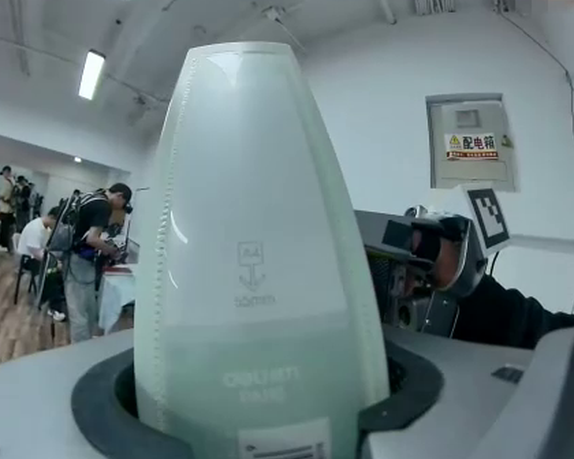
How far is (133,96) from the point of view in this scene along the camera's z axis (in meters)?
2.487

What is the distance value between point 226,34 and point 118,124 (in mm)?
3022

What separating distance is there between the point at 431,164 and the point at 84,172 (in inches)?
207.47

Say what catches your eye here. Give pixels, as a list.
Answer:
- green box (253, 280)

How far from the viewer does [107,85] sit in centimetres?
210.8

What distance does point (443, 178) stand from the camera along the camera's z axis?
976 mm

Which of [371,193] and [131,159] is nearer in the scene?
[371,193]

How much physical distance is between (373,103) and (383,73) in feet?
0.857

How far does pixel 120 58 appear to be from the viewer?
170.6 cm

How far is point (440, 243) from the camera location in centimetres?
15.1

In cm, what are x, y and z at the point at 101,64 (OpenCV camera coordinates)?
(-194.1, -177.4, 130.6)

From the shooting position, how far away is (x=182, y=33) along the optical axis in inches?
61.98

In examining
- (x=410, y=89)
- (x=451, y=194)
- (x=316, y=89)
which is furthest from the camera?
(x=316, y=89)

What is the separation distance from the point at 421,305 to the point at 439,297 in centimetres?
1.8

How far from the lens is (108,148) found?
115.91 inches

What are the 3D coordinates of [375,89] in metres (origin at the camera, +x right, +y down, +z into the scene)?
(0.618, -0.934, 1.194)

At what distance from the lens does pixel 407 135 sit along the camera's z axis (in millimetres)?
1078

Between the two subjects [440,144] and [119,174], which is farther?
[119,174]
